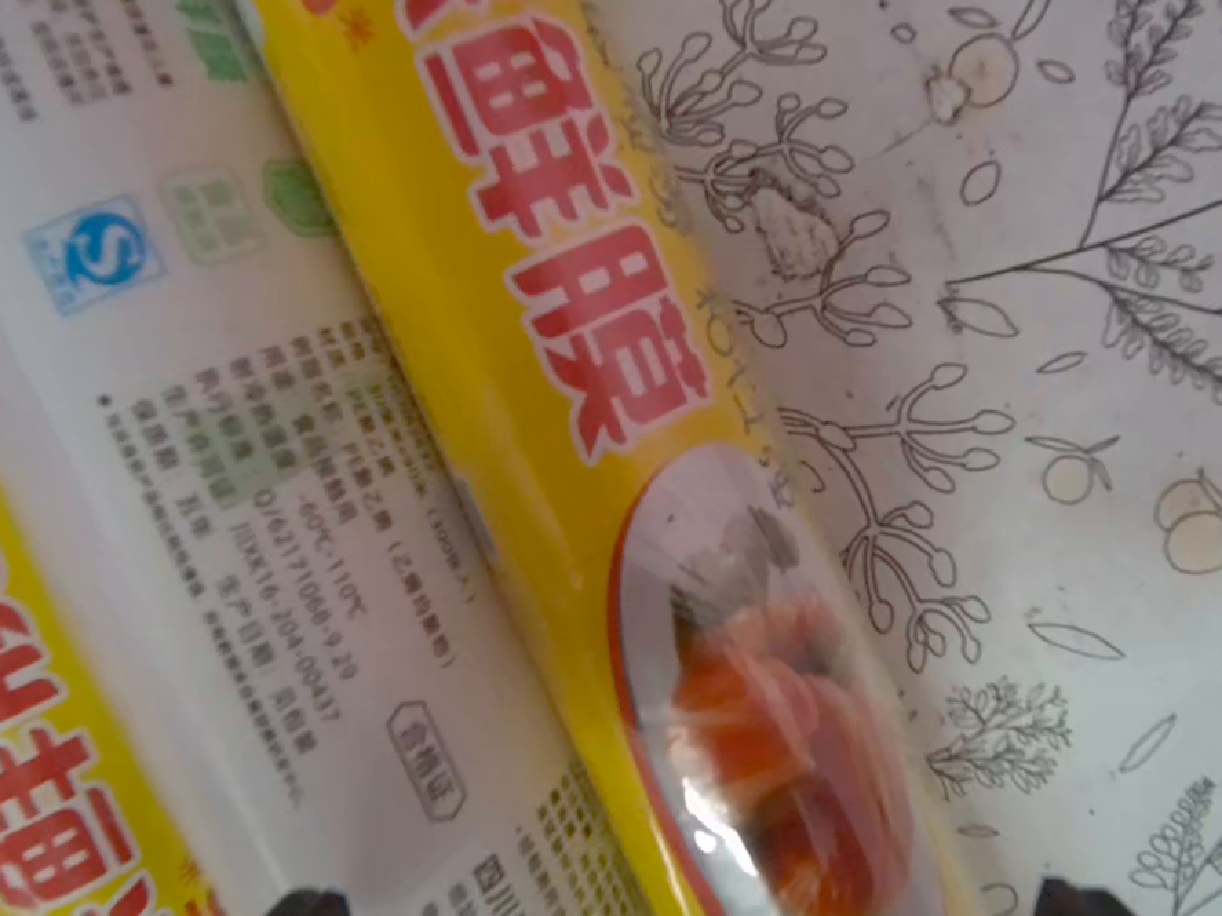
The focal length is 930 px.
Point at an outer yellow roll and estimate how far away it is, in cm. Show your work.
Position in the image: (670, 500)
Edges: (463, 480), (733, 358)
Apparent size = √((733 - 463)² + (480 - 358)²) = 296 px
Real size ≈ 3.5 cm
Depth = focal length · real size / apparent size = 930 · 3.5 / 296 = 11.0 cm
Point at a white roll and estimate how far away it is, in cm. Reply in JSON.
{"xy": [181, 418], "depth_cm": 10.3}
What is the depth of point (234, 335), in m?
0.105
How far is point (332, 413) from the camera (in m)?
0.110
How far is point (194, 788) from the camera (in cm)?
10.9
